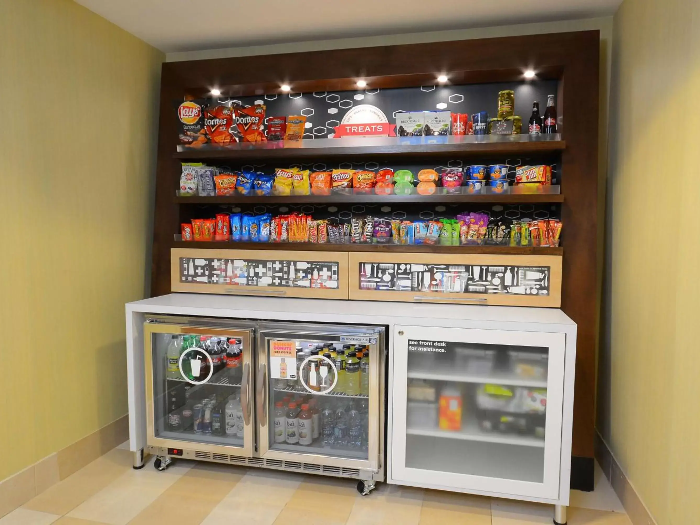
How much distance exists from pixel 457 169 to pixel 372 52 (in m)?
0.81

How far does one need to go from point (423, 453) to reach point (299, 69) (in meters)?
2.18

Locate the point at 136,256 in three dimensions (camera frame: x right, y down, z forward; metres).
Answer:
(-1.32, -0.04, 2.90)

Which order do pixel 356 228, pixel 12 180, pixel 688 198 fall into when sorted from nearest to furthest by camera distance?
pixel 688 198, pixel 12 180, pixel 356 228

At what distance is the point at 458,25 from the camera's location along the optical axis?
257 cm

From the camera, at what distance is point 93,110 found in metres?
2.55

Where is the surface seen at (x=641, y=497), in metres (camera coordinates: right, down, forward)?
(1.25, 1.01, 1.93)

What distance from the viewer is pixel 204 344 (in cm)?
244

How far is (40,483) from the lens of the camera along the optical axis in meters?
2.26

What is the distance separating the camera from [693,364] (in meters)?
1.53

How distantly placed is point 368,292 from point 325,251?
0.33 m

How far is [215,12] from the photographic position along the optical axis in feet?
8.06

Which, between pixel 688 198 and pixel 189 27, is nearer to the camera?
pixel 688 198

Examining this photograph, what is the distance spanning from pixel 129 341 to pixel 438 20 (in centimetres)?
238

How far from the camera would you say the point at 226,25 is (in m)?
2.63

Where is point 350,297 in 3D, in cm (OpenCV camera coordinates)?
(0, 20, 259)

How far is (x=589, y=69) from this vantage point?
2.31 m

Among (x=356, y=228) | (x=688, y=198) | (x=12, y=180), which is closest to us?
(x=688, y=198)

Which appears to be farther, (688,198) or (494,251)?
(494,251)

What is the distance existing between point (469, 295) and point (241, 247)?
1331mm

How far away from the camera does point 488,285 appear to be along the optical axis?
2.43 meters

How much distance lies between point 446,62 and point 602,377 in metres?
1.94

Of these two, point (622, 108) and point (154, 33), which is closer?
point (622, 108)
